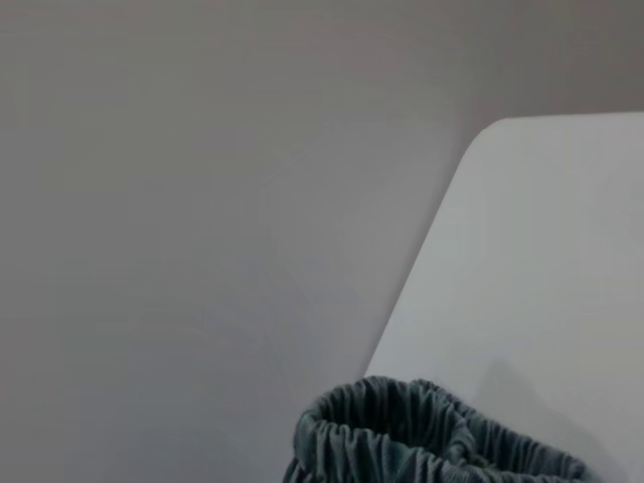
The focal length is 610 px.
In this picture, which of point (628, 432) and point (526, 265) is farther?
point (526, 265)

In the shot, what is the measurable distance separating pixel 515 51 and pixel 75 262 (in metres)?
0.285

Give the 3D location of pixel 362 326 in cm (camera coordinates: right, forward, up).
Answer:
(2.1, 38.4, -5.3)

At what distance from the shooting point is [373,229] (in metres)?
0.373

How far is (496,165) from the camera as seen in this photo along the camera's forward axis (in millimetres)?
348

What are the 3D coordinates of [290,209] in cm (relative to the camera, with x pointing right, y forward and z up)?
(-2.2, 34.8, 1.9)

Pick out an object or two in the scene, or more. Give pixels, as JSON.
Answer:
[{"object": "gathered elastic waist", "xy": [422, 429]}]

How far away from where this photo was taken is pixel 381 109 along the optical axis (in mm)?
360

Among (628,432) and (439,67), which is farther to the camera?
(439,67)

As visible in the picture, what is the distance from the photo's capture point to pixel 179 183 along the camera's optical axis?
31.8 centimetres

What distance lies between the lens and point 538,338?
0.264 meters

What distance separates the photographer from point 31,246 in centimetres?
29.4

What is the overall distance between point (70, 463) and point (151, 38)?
0.223 meters

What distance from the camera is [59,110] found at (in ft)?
0.949

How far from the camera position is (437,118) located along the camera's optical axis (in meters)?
0.375

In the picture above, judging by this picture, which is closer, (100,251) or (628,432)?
(628,432)

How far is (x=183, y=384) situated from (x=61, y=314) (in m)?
0.077

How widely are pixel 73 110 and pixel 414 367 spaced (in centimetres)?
21.9
